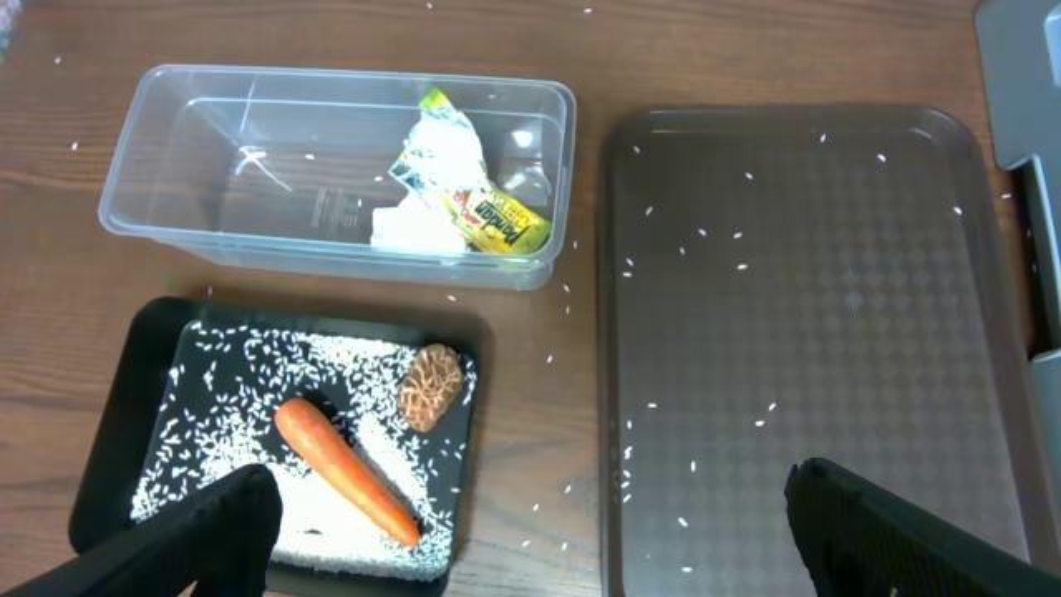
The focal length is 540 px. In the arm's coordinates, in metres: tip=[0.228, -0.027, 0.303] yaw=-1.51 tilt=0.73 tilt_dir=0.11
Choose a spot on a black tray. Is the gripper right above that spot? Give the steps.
Black tray: at (101, 519)
Where the gripper would land: (550, 459)
Error right in the picture ≈ -0.324 m
Error up in the picture ≈ -0.047 m
Picture right, in the arm's axes = (cos(yaw), sin(yaw)) = (cos(-1.51), sin(-1.51)) = (0.061, -0.998)
Picture up, in the arm's axes = (-sin(yaw), cos(yaw)) = (0.998, 0.061)
Move = error right · picture right + error up · picture up = -0.324 · (0.061, -0.998) + (-0.047) · (0.998, 0.061) = (-0.067, 0.320) m
Goal = tip + move = (0.228, -0.027) + (-0.067, 0.320) = (0.161, 0.293) m
Distance to move = √((-0.067)² + 0.320²) = 0.327 m
Lined up (within 0.02 m)? 0.327 ≥ 0.02, so no
